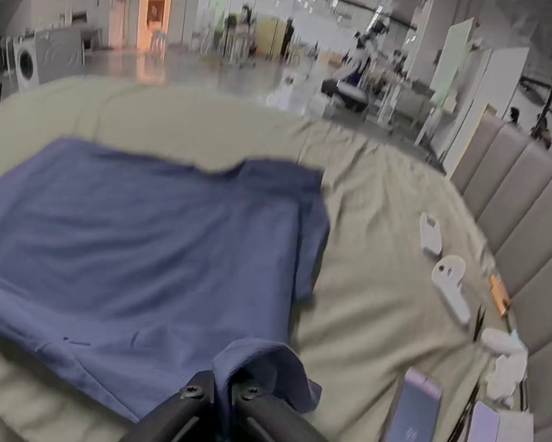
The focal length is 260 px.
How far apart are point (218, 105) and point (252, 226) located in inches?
24.81

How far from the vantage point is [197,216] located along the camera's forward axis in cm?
39.2

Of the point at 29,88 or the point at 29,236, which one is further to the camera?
the point at 29,88

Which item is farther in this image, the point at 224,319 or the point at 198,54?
the point at 198,54

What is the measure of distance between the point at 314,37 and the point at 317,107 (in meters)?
4.114

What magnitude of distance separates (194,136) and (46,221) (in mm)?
399

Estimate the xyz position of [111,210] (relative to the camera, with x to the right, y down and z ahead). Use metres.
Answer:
(-0.247, -0.023, 0.351)

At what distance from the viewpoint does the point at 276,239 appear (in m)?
0.395

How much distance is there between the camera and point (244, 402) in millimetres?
73

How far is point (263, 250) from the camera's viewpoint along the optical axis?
0.375 meters

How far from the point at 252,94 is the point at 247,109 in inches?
104.41

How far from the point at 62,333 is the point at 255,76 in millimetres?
4950

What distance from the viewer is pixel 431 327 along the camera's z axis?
0.354m

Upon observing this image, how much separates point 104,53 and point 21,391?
7733 millimetres

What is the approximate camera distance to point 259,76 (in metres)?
4.388

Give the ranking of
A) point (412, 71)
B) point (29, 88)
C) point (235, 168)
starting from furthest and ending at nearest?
point (412, 71)
point (29, 88)
point (235, 168)

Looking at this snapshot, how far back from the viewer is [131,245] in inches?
12.38

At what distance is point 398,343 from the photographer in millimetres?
314

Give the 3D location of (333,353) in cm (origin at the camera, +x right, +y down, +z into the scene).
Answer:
(7.3, 15.0, 28.0)

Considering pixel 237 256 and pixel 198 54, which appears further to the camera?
pixel 198 54

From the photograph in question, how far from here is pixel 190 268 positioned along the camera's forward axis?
1.037 feet

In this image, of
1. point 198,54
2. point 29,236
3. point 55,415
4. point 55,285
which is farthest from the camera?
point 198,54

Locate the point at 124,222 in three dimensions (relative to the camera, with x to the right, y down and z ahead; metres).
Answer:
(-0.217, -0.003, 0.340)
